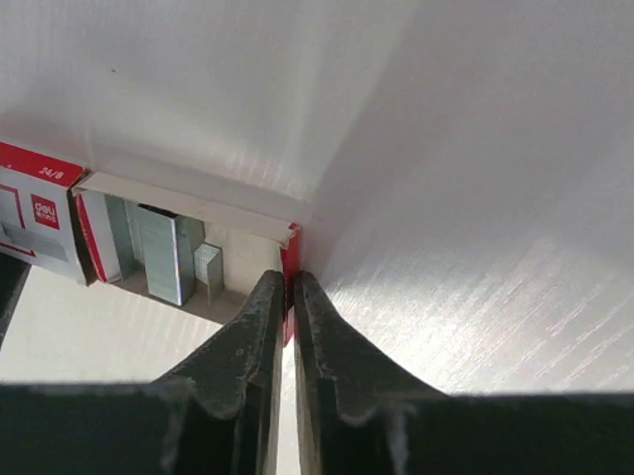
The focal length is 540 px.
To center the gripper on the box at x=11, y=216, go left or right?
left
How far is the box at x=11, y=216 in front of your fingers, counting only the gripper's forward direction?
roughly 25 mm
